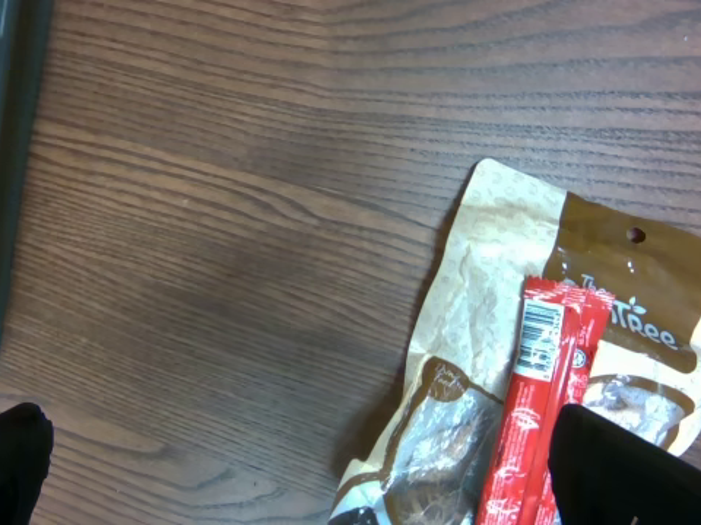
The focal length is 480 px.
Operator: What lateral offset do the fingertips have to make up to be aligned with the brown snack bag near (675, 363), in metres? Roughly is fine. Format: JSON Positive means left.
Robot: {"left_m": -0.17}
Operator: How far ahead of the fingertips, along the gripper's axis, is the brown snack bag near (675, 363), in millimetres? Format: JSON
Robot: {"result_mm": 95}
